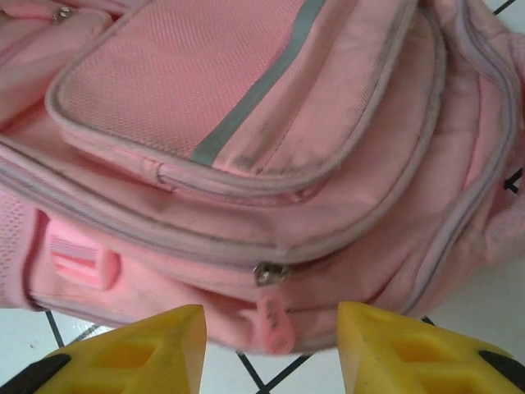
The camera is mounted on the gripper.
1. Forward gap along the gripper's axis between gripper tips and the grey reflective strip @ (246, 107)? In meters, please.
0.074 m
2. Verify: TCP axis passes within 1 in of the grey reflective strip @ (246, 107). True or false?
false
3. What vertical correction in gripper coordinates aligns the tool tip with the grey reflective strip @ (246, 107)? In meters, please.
up by 0.046 m
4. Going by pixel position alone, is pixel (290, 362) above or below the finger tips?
below
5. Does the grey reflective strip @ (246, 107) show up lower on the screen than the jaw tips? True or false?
false
